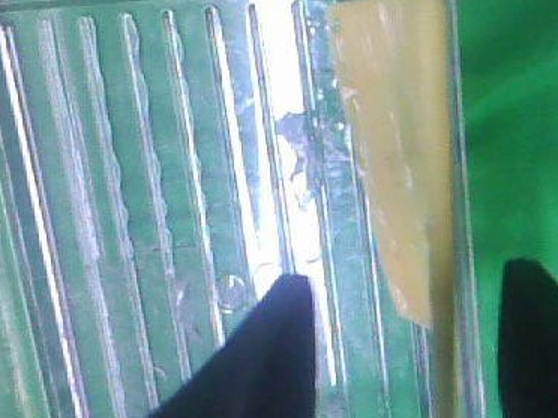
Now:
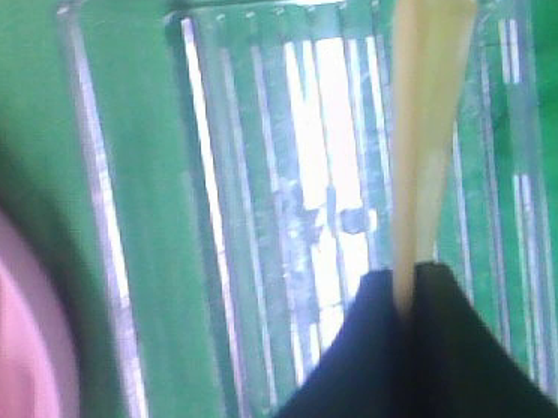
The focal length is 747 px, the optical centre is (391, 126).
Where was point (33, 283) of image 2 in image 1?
out of view
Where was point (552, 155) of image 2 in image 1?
[492, 207]
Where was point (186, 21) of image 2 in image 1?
[2, 30]
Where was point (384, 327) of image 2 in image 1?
on the gripper
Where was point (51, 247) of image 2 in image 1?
out of view
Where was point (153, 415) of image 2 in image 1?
out of view
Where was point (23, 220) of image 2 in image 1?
out of view
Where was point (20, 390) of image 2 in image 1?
out of view
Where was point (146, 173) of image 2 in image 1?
out of view
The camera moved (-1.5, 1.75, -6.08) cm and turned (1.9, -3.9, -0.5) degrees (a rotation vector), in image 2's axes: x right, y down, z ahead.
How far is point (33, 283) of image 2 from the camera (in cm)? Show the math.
In image 1: out of view, so can't triangulate
Depth ≈ 26.2 cm
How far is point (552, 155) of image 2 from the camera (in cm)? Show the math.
In image 1: (492, 207)
Lens distortion: small
Without the rotation = (492, 207) rotated by (-1.9, 3.9, 0.5) degrees = (544, 234)
Parallax in y = 234 - 155 = 79 px
Pixels from centre = 234 - 126 = 108 px
Depth = (focal length · move down - pixels from centre · move ahead) / parallax = (747 · 1.75 - 108 · (-6.08)) / 79 = (1307.25 - (-656.64)) / 79 = 1963.89 / 79 = 24.9 cm
